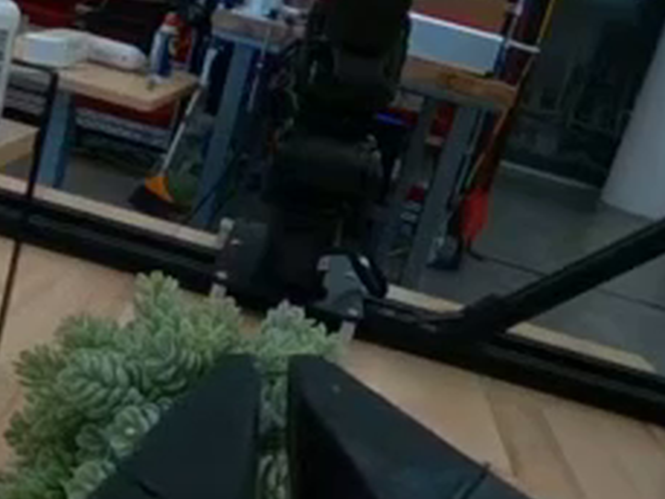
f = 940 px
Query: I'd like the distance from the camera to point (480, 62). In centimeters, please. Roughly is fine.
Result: Roughly 251 cm.
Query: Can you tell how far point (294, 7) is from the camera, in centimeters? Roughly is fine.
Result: 270 cm, roughly.
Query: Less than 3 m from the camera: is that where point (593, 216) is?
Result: No
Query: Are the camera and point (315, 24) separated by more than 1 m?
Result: No
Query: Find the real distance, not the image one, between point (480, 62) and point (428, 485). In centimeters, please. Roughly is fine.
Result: Just about 251 cm.
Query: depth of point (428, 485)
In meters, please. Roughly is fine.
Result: Roughly 0.07 m.
